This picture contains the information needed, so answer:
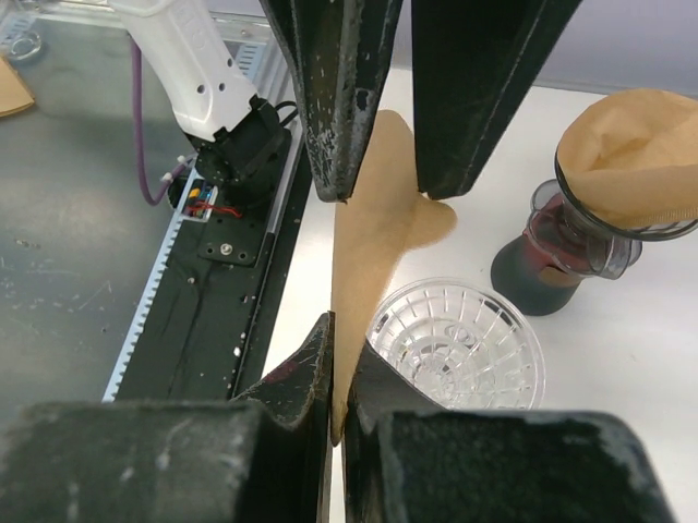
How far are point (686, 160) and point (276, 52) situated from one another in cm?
53.9

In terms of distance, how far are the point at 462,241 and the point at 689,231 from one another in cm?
24.5

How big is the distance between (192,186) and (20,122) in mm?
283

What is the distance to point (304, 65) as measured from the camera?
0.078 meters

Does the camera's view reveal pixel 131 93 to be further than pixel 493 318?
Yes

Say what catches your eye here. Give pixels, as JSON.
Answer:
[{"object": "dark glass carafe", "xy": [562, 256]}]

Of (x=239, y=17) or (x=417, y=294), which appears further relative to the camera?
(x=239, y=17)

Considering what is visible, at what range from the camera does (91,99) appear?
0.604m

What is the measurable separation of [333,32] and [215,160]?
37.5 centimetres

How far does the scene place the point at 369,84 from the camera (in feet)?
0.220

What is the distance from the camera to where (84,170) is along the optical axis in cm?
55.6

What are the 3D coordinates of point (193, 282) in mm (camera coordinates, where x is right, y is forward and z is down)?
(-177, 488, 20)

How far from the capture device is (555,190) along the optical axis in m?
0.358

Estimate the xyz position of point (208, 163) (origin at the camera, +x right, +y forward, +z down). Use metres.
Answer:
(-0.138, 0.420, -0.100)

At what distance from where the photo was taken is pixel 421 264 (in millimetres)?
496

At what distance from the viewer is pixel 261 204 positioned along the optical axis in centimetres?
52.0

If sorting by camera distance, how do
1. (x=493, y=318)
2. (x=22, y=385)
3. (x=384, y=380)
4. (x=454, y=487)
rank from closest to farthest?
1. (x=454, y=487)
2. (x=384, y=380)
3. (x=493, y=318)
4. (x=22, y=385)

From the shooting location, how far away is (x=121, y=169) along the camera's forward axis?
1.823ft
